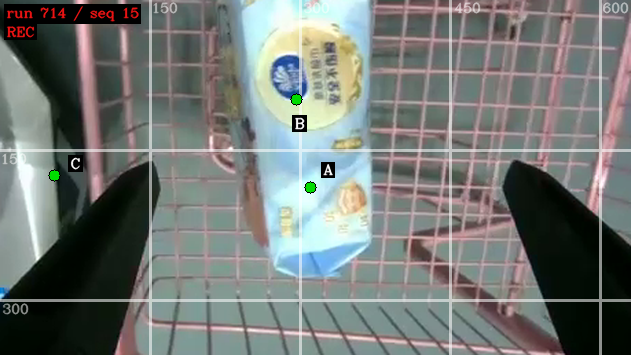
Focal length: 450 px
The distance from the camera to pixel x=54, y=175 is 73.6 centimetres.
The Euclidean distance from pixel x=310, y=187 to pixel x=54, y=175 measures 65.1 centimetres.
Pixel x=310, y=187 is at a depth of 25.5 centimetres.
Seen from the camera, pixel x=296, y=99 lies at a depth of 24.3 centimetres.
